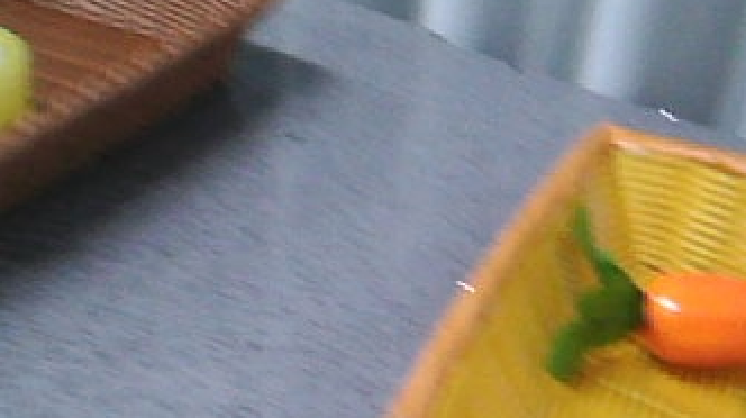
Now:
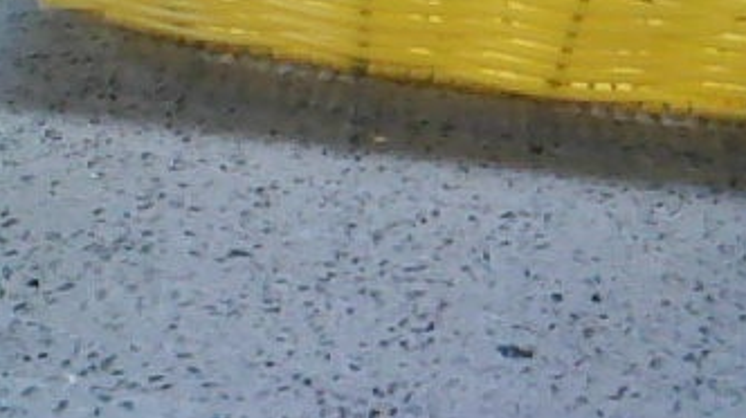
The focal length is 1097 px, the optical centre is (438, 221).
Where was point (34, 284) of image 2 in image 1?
out of view
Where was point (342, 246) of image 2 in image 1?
out of view
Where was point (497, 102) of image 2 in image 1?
out of view
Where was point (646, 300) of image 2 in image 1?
out of view
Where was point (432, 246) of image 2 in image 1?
out of view
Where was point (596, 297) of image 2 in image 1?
out of view
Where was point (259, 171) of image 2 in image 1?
out of view
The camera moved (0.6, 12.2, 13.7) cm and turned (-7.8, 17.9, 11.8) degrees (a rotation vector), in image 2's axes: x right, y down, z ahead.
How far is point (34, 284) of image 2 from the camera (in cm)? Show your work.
Same point in image 1: out of view, so can't triangulate
Depth by eye ~ 19.6 cm
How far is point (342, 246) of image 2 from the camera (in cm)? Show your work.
Same point in image 1: out of view, so can't triangulate
Depth by eye ~ 21.2 cm
